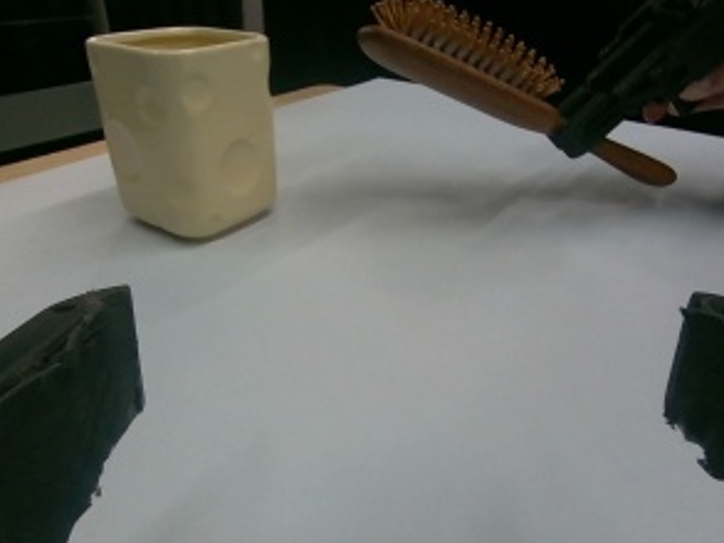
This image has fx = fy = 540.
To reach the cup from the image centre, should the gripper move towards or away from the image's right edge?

away from

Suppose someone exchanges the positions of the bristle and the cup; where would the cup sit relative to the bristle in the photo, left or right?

right

